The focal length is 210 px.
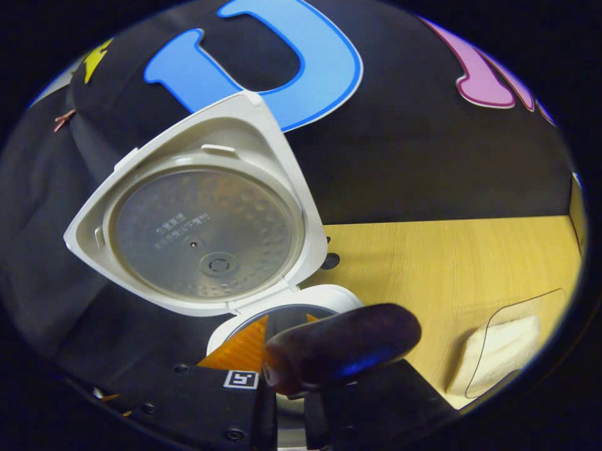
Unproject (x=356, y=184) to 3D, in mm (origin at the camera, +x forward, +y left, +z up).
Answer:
(364, -105, 87)

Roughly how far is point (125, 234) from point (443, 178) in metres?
0.44

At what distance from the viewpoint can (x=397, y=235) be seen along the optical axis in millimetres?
467

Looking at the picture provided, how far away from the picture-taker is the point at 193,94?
0.19 meters

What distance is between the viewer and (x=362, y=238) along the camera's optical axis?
1.673 feet

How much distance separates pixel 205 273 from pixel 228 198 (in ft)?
0.32

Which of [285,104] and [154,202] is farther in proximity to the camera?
[285,104]

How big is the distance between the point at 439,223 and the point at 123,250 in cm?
59.7

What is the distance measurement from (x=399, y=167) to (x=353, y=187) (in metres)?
0.10

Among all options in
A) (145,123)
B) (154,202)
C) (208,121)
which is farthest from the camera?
(145,123)

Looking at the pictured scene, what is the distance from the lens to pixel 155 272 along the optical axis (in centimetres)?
16.2

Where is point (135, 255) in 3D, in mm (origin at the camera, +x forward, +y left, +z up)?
(141, 155, -32)

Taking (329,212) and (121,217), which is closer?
(121,217)

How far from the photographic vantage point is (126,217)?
11.9 cm

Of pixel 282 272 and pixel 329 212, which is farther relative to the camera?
pixel 329 212

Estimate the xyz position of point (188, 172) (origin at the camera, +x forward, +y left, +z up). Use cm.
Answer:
(12.0, 7.7, 4.2)

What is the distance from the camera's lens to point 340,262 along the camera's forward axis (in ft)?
1.59

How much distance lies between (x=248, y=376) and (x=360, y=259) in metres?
0.43

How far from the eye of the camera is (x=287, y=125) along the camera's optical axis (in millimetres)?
246

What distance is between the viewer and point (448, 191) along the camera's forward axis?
0.30m

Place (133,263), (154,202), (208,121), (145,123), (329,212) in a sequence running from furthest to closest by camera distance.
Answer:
1. (329,212)
2. (145,123)
3. (133,263)
4. (154,202)
5. (208,121)

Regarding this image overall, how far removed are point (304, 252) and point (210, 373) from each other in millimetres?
155

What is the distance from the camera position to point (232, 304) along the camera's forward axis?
0.749 ft
